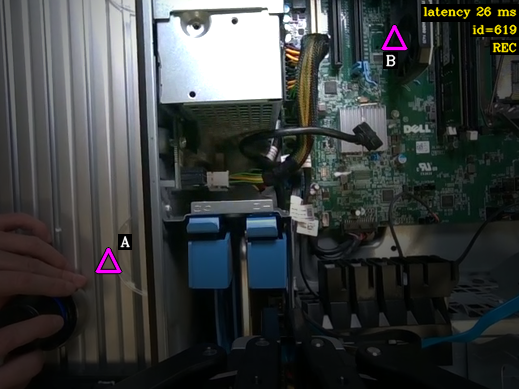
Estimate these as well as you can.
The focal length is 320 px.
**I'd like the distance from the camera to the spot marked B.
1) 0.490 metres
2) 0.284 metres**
2

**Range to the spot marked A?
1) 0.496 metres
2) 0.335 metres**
2

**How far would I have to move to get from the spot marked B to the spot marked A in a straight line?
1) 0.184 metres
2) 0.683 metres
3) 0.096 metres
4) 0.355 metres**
4

